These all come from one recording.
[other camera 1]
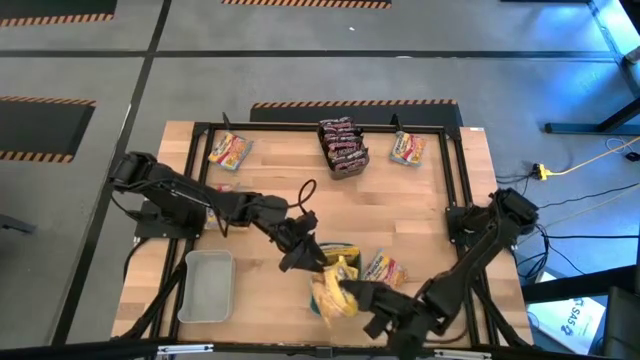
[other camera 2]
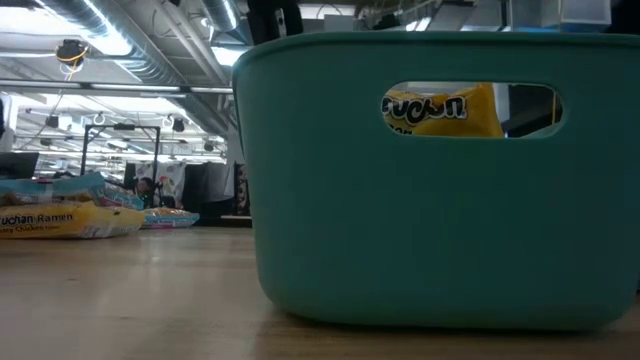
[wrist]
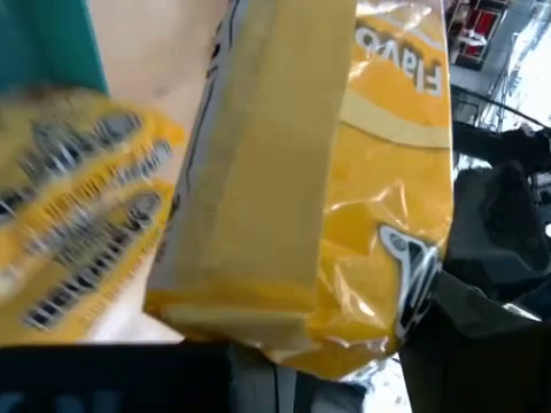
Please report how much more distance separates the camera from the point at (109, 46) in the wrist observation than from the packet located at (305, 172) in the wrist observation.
roughly 21.4cm
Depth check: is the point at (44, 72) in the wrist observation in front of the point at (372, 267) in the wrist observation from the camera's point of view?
no
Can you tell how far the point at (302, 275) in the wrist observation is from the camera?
roughly 6.0cm
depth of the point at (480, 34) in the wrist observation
roughly 366.7cm
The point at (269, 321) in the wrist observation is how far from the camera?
roughly 6.3cm
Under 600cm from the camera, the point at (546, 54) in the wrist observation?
yes
